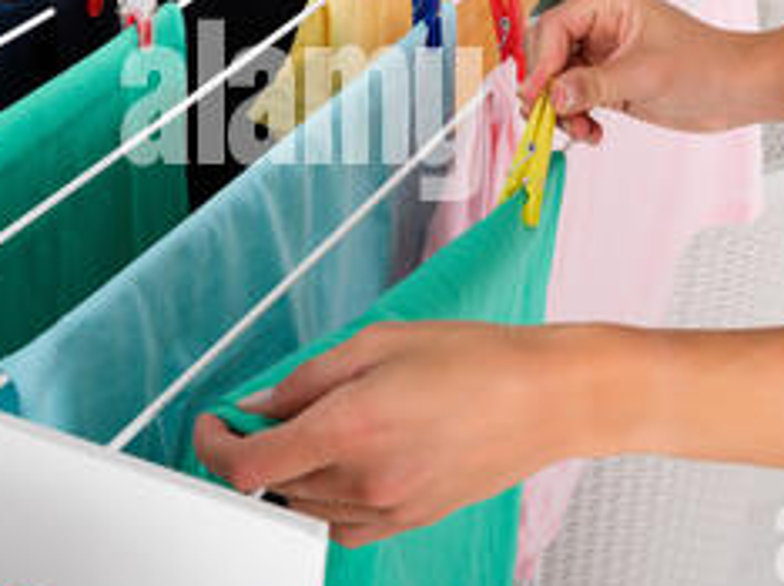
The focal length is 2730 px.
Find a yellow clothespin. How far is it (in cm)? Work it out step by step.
Position in the image: (534, 162)
Edges: (524, 222), (544, 95)
Size in pixels = sqrt((544 - 524)**2 + (222 - 95)**2) = 129 px
Actual size ~ 6.2 cm
Distance from the camera = focal length * actual size / size in pixels = 2730 * 6.2 / 129 = 131.2 cm
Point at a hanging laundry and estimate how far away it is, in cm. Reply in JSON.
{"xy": [644, 159], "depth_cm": 162.0}
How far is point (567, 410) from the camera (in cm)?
113.1
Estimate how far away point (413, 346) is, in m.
1.12
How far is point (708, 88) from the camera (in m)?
1.49
